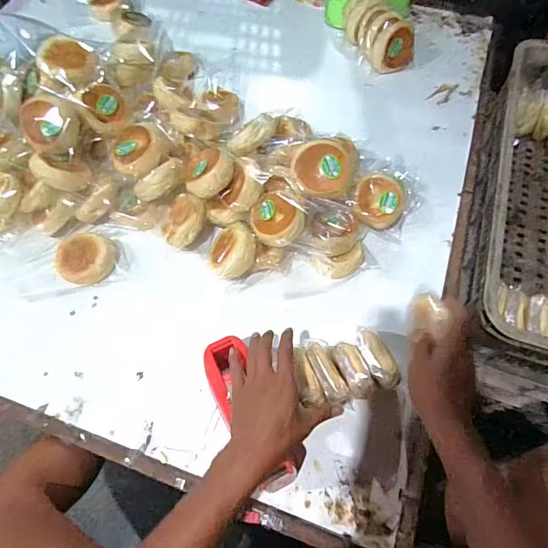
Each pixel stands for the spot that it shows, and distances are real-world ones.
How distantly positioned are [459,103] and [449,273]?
42.8cm

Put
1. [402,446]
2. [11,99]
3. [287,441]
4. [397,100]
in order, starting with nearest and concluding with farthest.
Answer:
[287,441] < [402,446] < [11,99] < [397,100]

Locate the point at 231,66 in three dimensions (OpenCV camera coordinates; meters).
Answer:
(-0.096, -0.470, 0.896)

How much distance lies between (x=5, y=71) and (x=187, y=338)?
562 millimetres

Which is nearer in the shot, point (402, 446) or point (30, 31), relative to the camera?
point (402, 446)

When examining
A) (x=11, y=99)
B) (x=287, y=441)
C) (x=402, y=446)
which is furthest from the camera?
(x=11, y=99)

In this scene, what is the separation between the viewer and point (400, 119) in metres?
0.860

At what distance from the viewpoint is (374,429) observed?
573 mm

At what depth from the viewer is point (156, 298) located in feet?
2.207

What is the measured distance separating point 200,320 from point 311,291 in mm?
189

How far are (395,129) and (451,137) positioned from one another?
116 mm

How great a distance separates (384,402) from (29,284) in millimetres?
611

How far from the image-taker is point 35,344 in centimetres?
63.3

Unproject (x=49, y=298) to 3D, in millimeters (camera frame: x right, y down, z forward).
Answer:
(-377, 42, 666)

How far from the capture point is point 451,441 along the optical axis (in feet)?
1.402

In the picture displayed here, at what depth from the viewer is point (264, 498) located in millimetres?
544

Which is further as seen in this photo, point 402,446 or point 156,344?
point 156,344

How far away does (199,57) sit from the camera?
91.1 cm

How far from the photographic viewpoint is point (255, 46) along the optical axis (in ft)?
3.100

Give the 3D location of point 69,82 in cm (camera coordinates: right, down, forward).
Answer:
(-37.0, -34.6, 71.4)

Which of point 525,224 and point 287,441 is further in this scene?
point 525,224

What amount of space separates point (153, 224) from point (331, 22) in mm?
702

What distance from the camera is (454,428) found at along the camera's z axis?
430 mm
